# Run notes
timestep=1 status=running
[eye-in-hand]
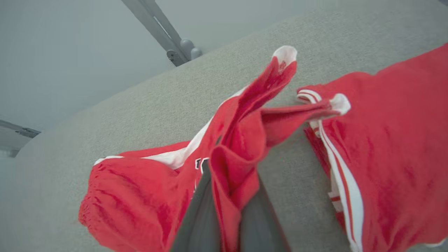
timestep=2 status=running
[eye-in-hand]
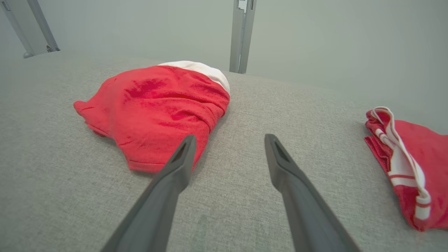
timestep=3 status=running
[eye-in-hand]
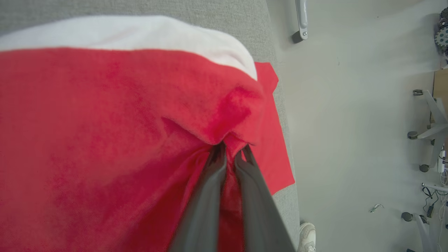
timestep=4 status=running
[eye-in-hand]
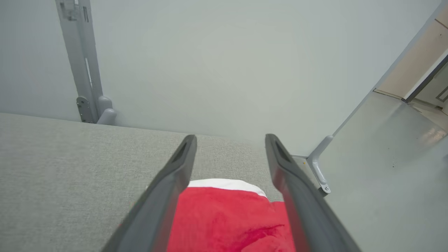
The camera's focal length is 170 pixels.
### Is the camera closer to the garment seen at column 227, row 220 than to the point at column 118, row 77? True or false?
true

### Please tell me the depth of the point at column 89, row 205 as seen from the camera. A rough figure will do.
around 21 cm

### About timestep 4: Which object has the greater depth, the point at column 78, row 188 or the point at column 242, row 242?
the point at column 78, row 188

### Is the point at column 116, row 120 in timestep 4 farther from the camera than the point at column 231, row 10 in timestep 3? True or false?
true

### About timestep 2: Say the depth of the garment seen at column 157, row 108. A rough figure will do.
around 20 cm

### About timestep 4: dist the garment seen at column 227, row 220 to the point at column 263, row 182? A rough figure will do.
around 16 cm

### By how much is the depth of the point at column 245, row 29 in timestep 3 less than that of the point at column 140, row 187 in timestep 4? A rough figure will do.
5 cm

